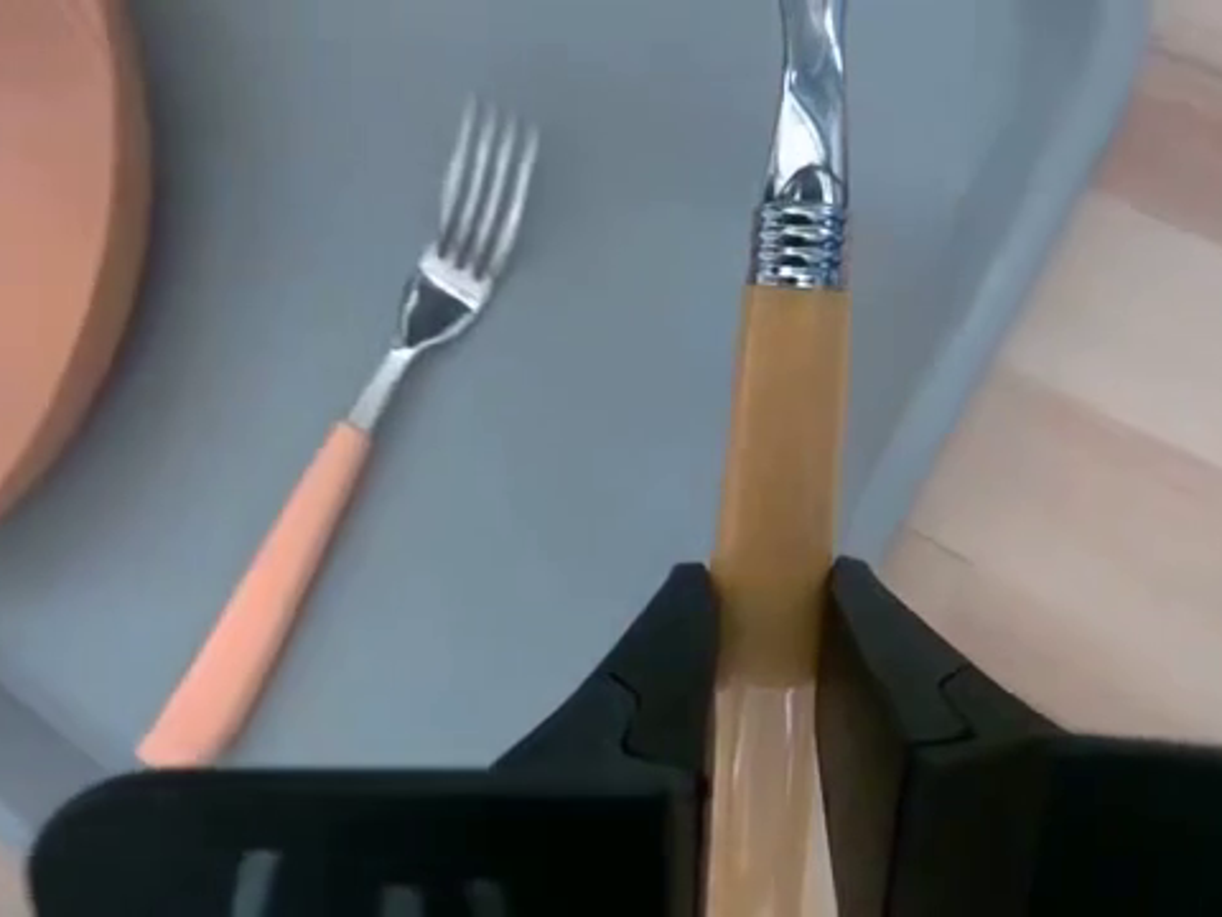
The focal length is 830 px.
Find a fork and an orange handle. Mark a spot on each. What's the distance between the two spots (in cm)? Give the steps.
Fork: pixel (492, 156), depth ≈ 22.5 cm
Orange handle: pixel (204, 711), depth ≈ 23.2 cm
Gap in the image plane ≈ 17.5 cm
Depth gap = 23.2 − 22.5 = 0.7 cm
Straight-line distance = √(gap in the image plane² + depth gap²) = √(17.5² + 0.7²) = 17.5 cm
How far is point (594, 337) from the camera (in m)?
0.216
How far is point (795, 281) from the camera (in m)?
0.098
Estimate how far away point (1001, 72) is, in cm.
19.0
